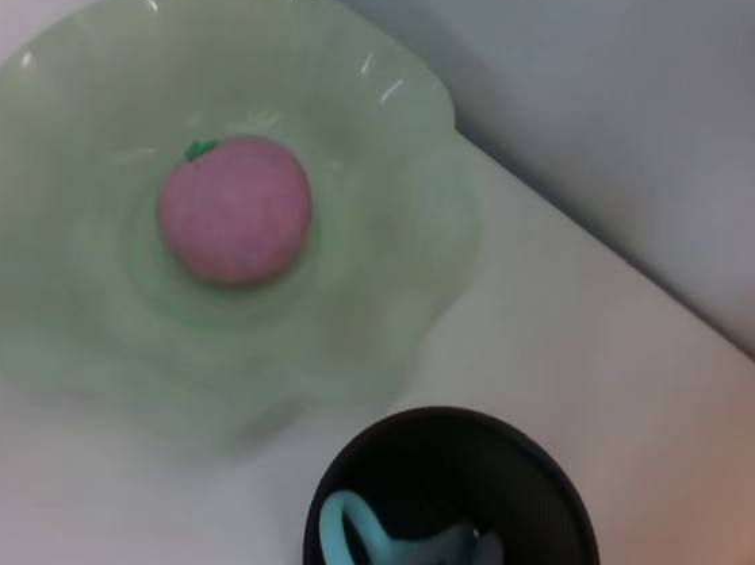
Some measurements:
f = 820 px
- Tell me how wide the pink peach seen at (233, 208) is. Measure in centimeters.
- 6.5 cm.
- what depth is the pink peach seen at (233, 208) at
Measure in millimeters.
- 332 mm.
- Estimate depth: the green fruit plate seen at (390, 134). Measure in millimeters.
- 388 mm.
